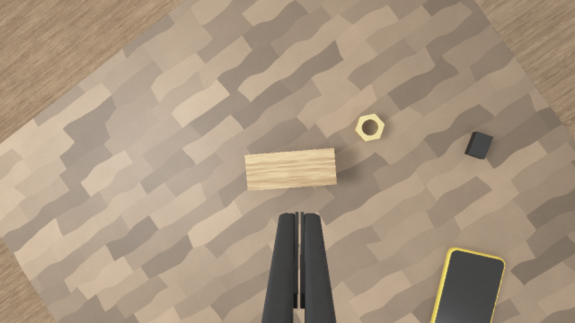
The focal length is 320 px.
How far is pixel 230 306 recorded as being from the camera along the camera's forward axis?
0.45 meters

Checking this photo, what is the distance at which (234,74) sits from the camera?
1.449 ft

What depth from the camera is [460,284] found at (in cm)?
41.5

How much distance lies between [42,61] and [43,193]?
1326 mm

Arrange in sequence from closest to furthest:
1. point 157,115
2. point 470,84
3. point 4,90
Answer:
point 470,84 → point 157,115 → point 4,90

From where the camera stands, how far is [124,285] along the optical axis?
46.7cm

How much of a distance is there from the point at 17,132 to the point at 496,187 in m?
0.68

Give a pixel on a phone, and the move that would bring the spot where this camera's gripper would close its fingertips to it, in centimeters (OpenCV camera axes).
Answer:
(468, 287), offset (22.9, 14.0, 29.1)

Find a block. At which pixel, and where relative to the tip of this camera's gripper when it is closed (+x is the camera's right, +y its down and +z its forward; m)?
(290, 169), offset (-0.001, -0.013, 0.275)

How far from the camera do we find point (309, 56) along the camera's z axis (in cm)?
43.1

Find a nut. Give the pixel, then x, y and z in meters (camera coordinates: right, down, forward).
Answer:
[375,121], at (0.113, -0.051, 0.409)

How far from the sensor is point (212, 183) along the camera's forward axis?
17.71 inches

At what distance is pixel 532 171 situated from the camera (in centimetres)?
41.0

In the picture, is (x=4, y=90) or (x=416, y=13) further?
(x=4, y=90)

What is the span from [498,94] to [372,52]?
0.17 m

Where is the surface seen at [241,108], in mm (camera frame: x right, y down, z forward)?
(-64, -74, 442)

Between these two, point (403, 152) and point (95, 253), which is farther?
point (95, 253)

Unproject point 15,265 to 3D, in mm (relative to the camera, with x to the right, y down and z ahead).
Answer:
(-1267, 484, 1498)

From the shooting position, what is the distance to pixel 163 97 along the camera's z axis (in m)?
0.45

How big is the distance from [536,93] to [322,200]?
0.30 meters
